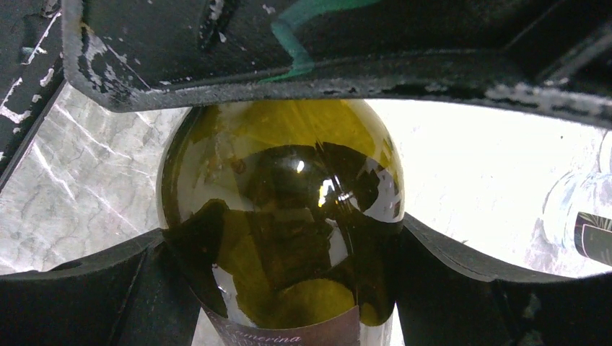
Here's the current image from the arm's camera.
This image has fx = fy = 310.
1. The spot at pixel (504, 182) is less than 70 centimetres from camera, true? Answer in JSON.
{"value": true}
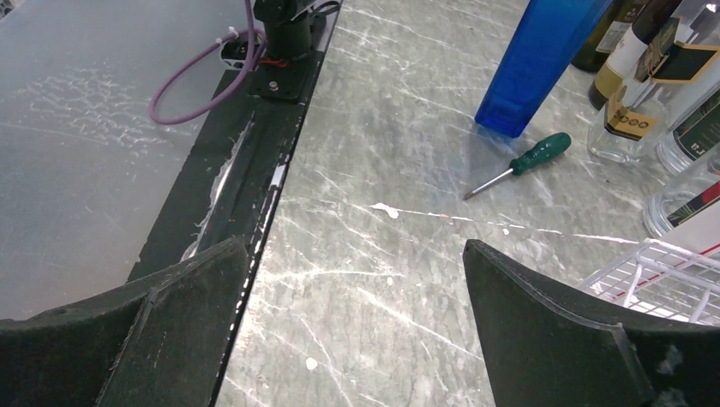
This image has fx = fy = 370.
2. The spot at pixel (613, 251) is less than 80 centimetres from camera, true? Answer in JSON.
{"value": true}
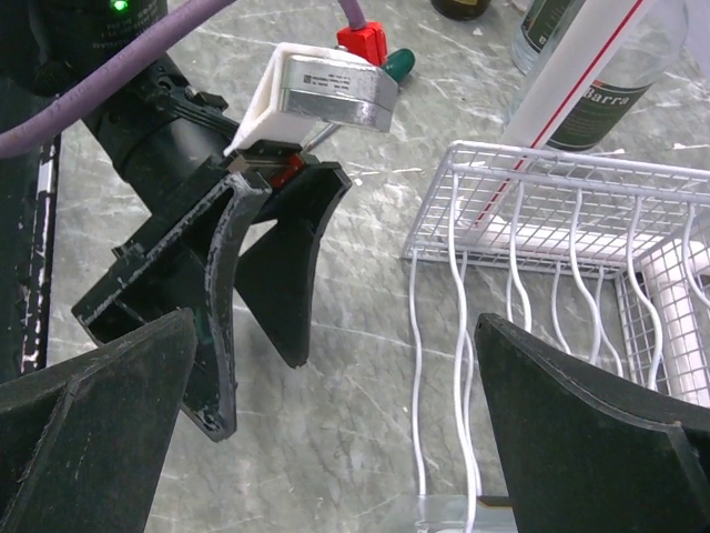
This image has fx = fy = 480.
3. The spot at pixel (326, 416) is less than 20 centimetres from camera, true? Answer in JSON.
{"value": false}
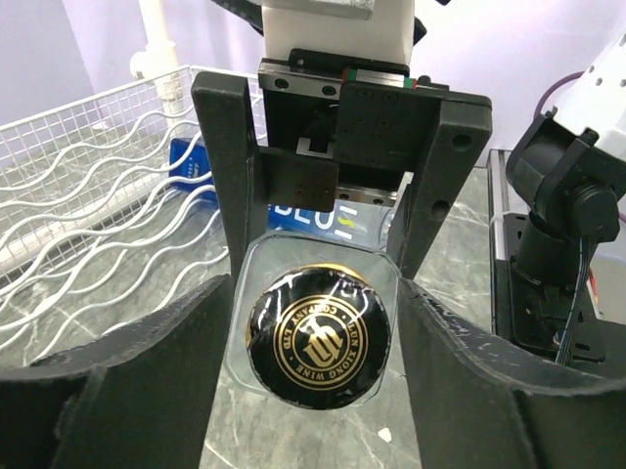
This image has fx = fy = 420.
4. The spot at pixel (213, 157) is less than 10 centimetres from camera, true? Answer in JSON.
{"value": false}
